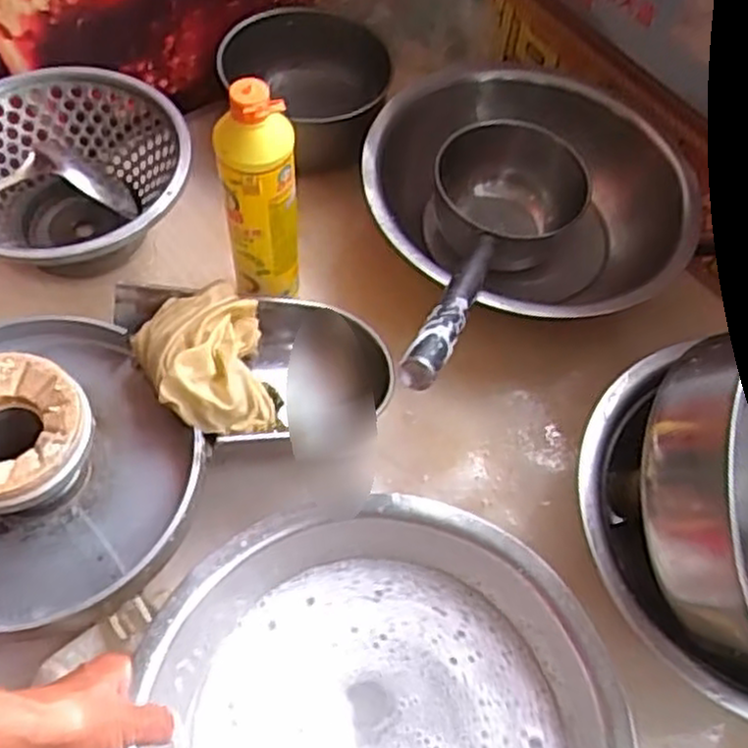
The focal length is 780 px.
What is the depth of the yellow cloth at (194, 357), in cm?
60.7
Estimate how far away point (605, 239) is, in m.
0.69
